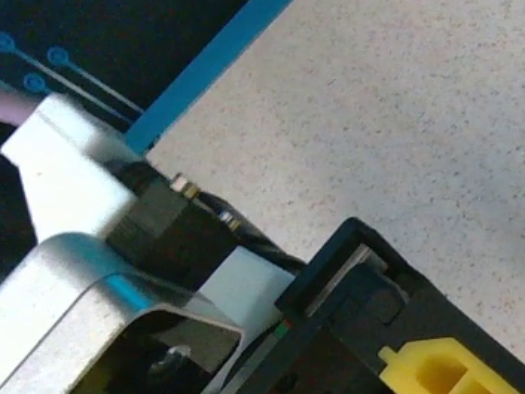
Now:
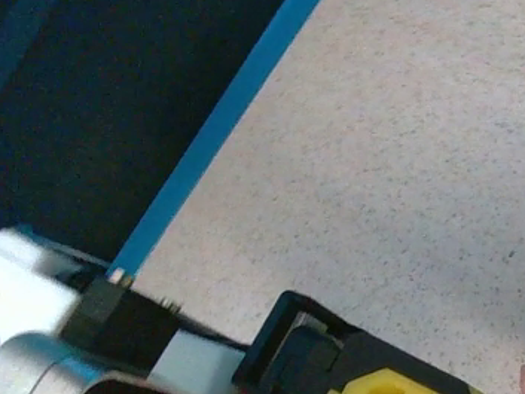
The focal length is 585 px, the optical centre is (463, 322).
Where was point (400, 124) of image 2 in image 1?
[482, 32]
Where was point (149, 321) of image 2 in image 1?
[206, 237]
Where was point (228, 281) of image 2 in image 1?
[265, 160]
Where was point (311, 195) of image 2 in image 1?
[370, 88]
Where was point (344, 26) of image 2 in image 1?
out of view
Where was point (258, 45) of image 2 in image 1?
out of view
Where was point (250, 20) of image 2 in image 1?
out of view
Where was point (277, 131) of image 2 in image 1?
[346, 8]
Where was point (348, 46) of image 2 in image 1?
out of view
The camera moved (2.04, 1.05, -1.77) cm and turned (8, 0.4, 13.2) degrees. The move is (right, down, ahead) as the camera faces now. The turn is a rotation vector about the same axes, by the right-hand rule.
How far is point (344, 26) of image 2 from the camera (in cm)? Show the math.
In image 1: out of view, so can't triangulate
Estimated depth ≈ 59.6 cm
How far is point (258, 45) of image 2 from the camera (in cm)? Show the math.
In image 1: out of view, so can't triangulate
Estimated depth ≈ 66.9 cm
